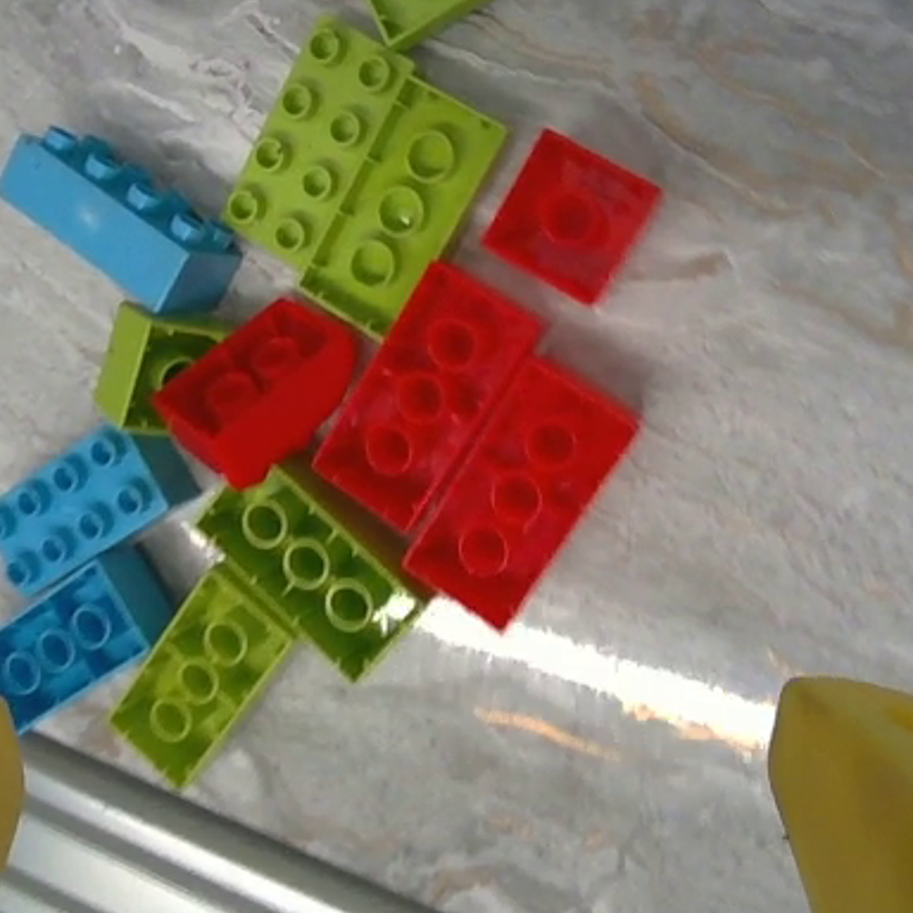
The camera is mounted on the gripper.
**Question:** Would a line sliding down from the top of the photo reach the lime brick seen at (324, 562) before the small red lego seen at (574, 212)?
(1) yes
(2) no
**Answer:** (2)

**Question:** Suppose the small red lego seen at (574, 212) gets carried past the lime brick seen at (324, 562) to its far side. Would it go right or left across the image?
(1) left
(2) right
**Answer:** (1)

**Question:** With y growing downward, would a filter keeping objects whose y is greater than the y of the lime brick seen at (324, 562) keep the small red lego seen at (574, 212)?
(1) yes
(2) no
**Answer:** (2)

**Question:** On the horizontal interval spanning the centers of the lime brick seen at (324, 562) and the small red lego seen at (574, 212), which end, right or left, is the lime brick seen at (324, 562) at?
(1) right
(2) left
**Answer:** (2)

